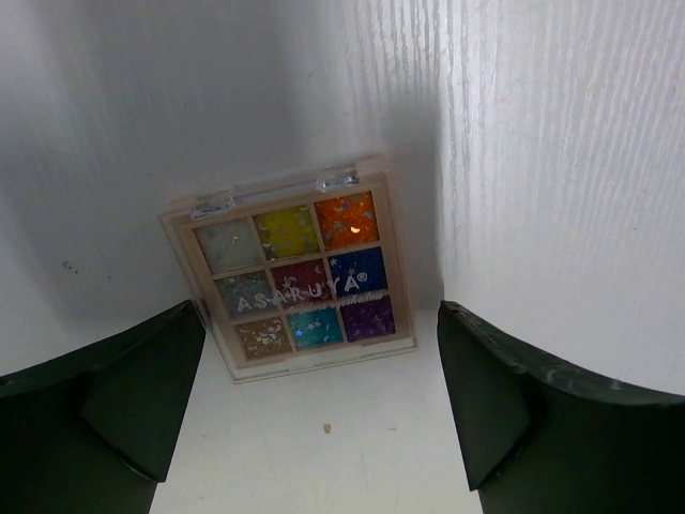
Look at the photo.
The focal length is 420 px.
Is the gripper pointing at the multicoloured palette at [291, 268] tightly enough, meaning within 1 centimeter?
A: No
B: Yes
A

